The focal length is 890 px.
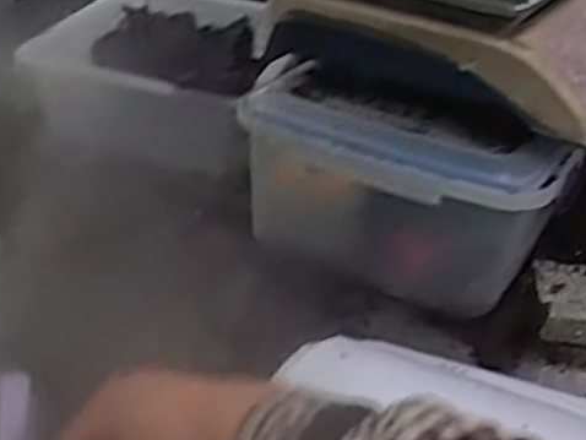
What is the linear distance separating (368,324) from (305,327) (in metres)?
0.064

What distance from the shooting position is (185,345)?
0.759 meters

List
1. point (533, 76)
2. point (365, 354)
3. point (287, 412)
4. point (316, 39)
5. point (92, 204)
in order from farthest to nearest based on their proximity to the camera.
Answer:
point (92, 204) > point (316, 39) > point (533, 76) > point (365, 354) > point (287, 412)

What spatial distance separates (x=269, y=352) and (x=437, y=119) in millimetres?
267

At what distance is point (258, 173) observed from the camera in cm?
86.6

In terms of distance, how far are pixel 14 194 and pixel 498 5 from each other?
52.1 cm

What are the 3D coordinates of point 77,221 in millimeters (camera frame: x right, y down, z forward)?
(-228, 2, 948)

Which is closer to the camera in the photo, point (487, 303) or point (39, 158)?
point (487, 303)

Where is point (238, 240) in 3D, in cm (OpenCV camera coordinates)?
(-5.6, 2.2, 91.6)

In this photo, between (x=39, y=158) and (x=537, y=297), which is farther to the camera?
(x=39, y=158)

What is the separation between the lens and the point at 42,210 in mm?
939

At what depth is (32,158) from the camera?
0.985m

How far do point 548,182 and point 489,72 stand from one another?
10.7 centimetres

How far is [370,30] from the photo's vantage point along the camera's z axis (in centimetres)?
82.2

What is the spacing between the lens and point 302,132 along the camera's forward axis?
0.801m

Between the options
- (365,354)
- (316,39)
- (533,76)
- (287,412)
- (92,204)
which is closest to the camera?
(287,412)

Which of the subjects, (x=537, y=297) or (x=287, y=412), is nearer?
(x=287, y=412)

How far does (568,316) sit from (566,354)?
38 millimetres

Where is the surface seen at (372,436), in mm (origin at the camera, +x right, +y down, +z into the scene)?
(35, 95, 387)

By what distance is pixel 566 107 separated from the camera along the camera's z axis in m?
0.745

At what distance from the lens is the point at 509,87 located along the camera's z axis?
76.8 cm

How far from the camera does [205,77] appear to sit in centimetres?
109.7

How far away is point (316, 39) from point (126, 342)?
0.337 m
